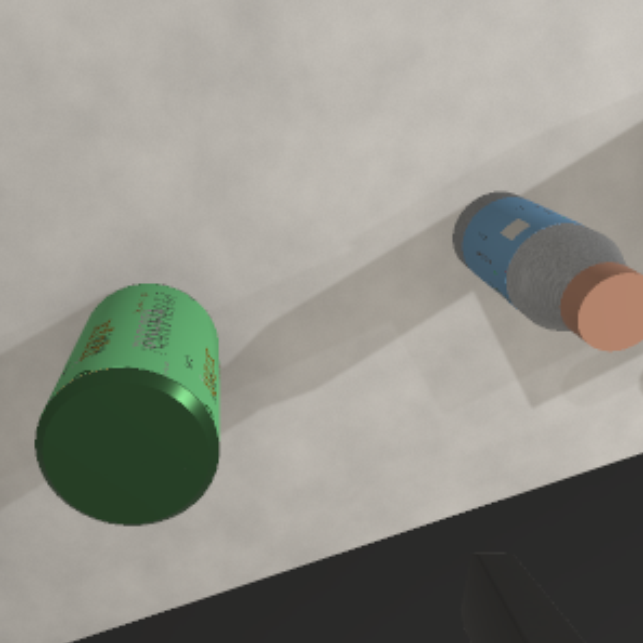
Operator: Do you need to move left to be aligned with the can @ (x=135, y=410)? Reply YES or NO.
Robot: YES.
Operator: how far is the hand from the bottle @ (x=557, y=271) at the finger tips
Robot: 21.8 cm.
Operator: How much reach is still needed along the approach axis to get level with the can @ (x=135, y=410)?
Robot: 15.2 cm.
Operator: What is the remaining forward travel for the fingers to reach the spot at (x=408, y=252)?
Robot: 26.1 cm.
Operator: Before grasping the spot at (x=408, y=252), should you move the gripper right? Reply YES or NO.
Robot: YES.
